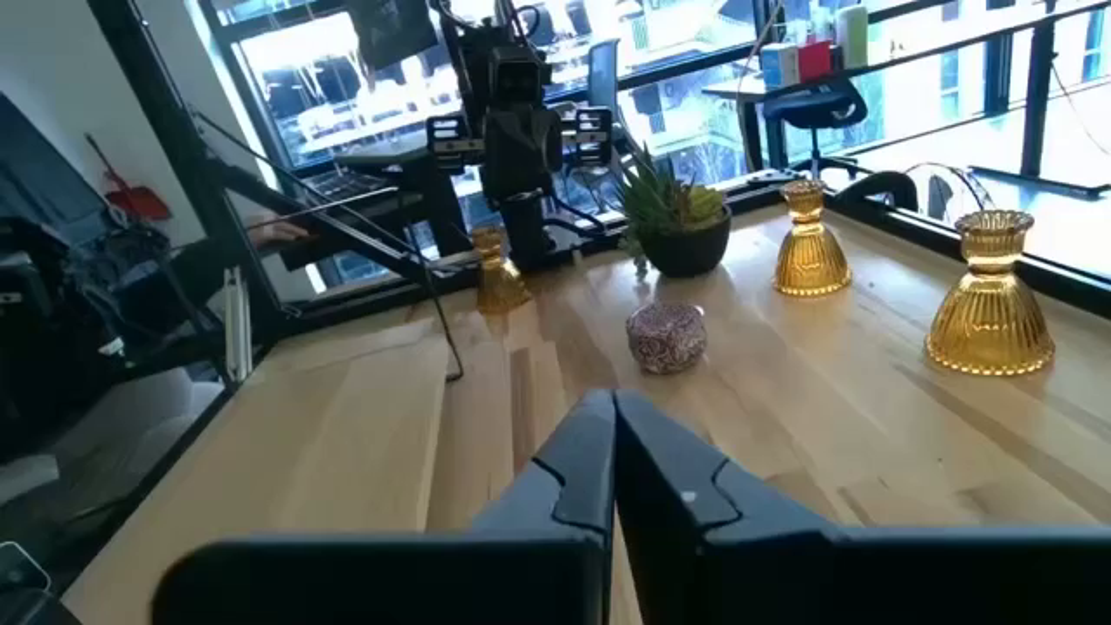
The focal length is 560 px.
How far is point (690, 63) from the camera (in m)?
3.430
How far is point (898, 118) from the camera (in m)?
3.544
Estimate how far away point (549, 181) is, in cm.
70.1
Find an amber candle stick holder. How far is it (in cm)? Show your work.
Position in the image: (990, 339)
Edge pixels: (990, 210), (990, 374)
Span in the image = 374 − 210 = 164 px
Actual span ≈ 10.3 cm
Distance = focal length × actual span / span in the image = 560 × 10.3 / 164 = 35.2 cm
